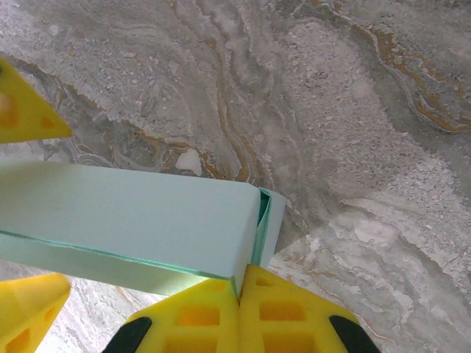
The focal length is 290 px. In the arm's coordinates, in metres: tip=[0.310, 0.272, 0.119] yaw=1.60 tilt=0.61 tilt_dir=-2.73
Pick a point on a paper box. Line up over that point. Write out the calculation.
Paper box: at (157, 233)
Spot straight below the gripper: (278, 246)
Error right in the image ≈ -0.014 m
Error up in the image ≈ 0.018 m
Image right, in the arm's axes = (cos(yaw), sin(yaw)) = (cos(1.60), sin(1.60)) = (-0.029, 1.000)
Image up, in the arm's axes = (-sin(yaw), cos(yaw)) = (-1.000, -0.029)
Move = error right * image right + error up * image up = -0.014 * (-0.029, 1.000) + 0.018 * (-1.000, -0.029) = (-0.018, -0.015) m
Target = tip + move = (0.310, 0.272) + (-0.018, -0.015) = (0.292, 0.257) m
Distance to move = sqrt((-0.018)^2 + (-0.015)^2) = 0.023 m
Lined up before moving (within 0.02 m)? 0.023 >= 0.02, so no
